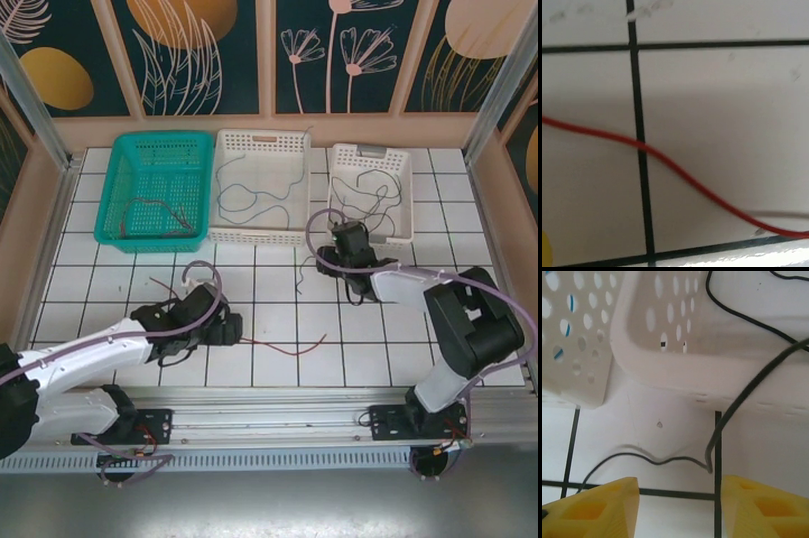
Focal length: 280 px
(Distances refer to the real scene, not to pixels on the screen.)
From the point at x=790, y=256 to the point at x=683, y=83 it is 103 mm.
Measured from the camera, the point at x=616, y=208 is 131 mm away.
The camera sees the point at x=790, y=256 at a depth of 140 mm.
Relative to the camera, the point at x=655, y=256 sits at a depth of 132 mm.
